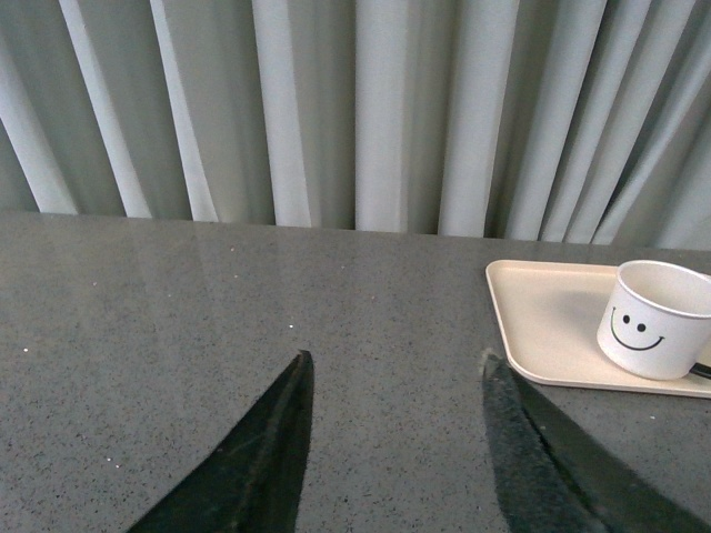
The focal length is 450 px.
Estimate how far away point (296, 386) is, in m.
0.085
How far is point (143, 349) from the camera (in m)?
0.457
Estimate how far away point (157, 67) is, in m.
0.607
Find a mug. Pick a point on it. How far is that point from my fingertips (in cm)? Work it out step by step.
Where the fingertips would meet: pixel (393, 366), depth ≈ 10.2 cm
Mug: pixel (656, 327), depth ≈ 39.1 cm
Forward = object depth - fingertip depth = 39.1 - 10.2 = 28.9 cm
Right of the fingertips ≈ 25.9 cm
Down from the fingertips ≈ 2.6 cm
Distance = sqrt(forward^2 + right^2 + down^2) = sqrt(28.9^2 + 25.9^2 + 2.6^2) = 38.9 cm
